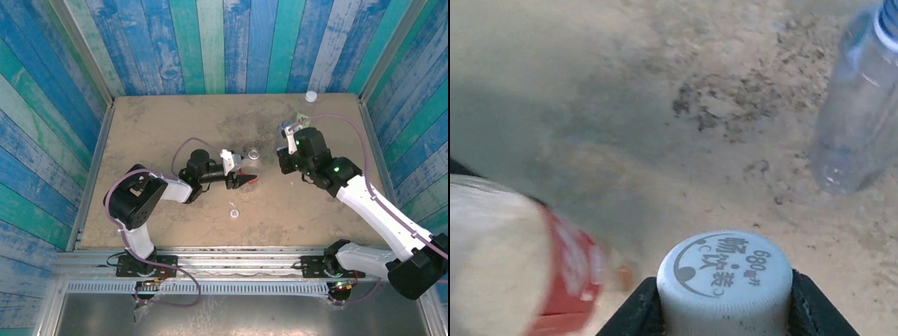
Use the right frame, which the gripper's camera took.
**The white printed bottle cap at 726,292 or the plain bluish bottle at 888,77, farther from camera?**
The plain bluish bottle is the more distant one.

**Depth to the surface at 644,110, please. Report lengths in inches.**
Around 14.5 in.

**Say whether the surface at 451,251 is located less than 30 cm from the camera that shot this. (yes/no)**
yes

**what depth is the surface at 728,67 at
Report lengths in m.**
Approximately 0.373 m.

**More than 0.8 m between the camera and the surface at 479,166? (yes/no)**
no

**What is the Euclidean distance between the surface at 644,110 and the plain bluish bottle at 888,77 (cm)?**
About 22.6 cm apart.

